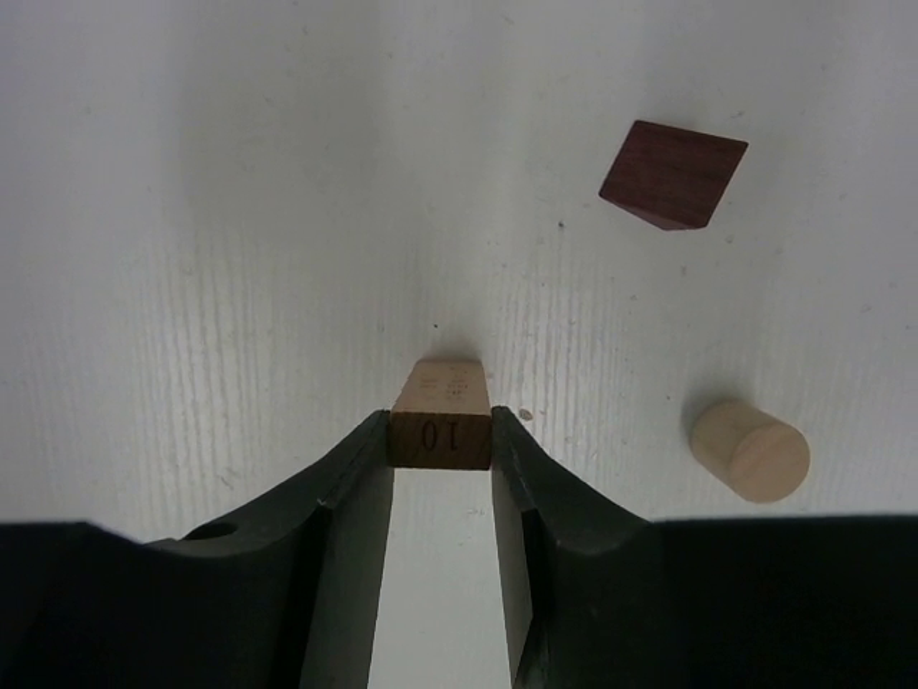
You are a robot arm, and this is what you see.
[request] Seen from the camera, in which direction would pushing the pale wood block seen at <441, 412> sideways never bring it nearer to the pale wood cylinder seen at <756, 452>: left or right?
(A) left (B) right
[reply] (A) left
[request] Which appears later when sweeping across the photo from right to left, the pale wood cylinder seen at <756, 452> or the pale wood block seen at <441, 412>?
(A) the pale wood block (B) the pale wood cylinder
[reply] (A) the pale wood block
